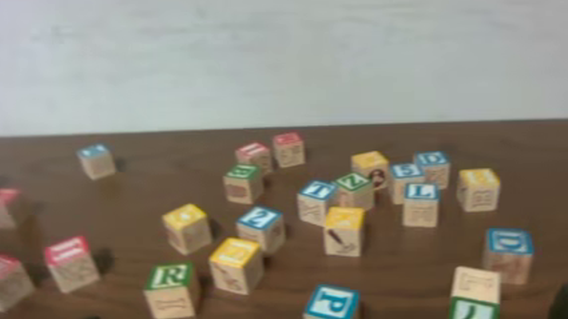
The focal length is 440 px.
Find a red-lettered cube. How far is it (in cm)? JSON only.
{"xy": [71, 264], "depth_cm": 34.9}
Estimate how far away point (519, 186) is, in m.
0.456
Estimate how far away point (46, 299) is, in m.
0.351
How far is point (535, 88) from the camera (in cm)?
57.7
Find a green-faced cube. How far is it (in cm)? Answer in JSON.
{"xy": [173, 290], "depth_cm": 31.2}
